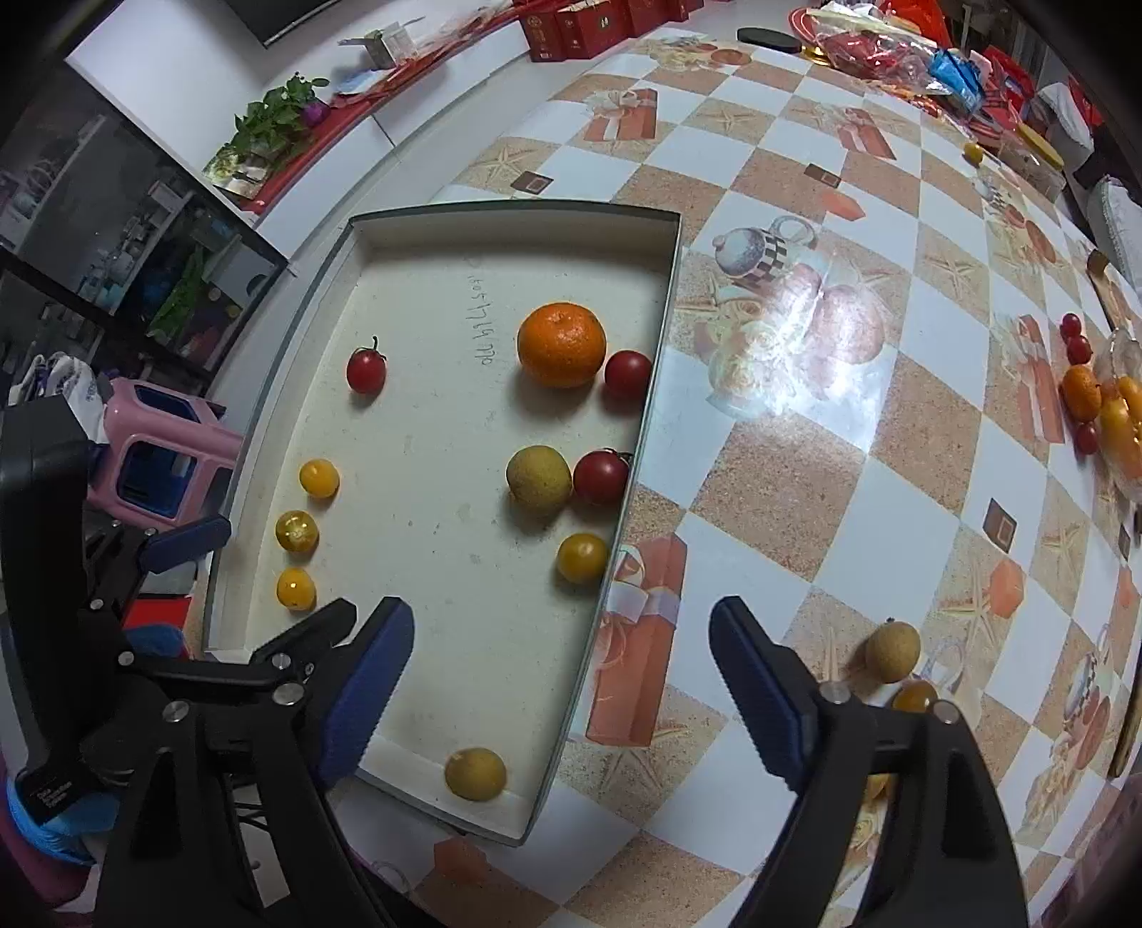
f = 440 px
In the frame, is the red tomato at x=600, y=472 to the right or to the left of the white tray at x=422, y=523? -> Right.
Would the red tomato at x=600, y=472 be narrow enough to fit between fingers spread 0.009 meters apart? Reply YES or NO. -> NO.
